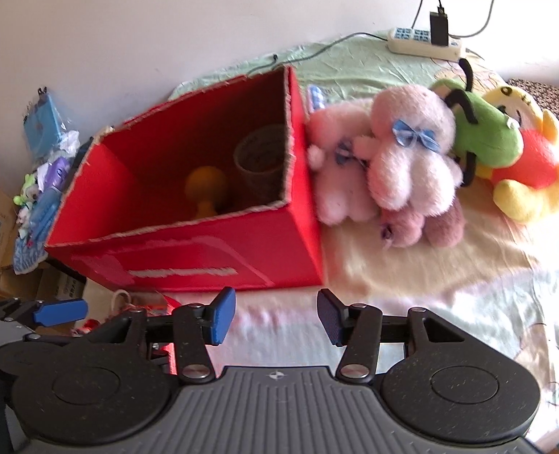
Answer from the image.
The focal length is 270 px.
Operator: how far away is the power strip from the camera in this shot
Use a full sentence.
Robot: The range from the camera to the power strip is 15.4 in.
Operator: At which pixel can you see a green plush, and how far away, in inches?
Robot: [484, 137], 6.8 in
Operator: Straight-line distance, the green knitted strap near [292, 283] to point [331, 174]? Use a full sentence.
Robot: I don't see any green knitted strap in this image.
Operator: Find the red cardboard box and give the pixel.
Robot: [190, 253]
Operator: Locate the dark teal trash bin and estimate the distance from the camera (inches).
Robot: The camera can't see the dark teal trash bin from here.
